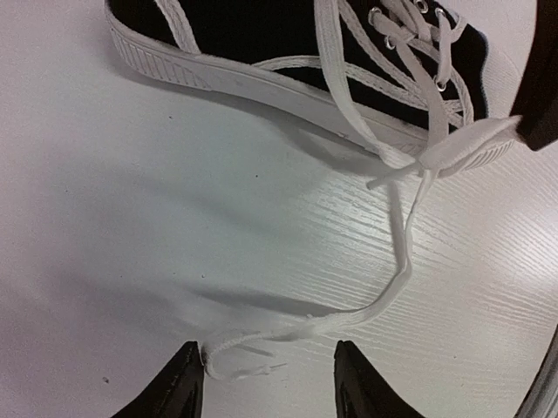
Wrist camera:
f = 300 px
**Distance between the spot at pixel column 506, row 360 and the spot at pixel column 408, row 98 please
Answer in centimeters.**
approximately 21.6 centimeters

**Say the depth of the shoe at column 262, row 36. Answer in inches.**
approximately 4.0 inches

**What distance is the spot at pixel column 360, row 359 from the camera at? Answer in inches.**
approximately 3.1 inches

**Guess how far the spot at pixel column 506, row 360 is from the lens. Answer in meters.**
approximately 0.160 meters

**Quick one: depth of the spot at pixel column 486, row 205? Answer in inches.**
approximately 6.4 inches

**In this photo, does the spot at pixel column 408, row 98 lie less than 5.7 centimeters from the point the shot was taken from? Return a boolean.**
false

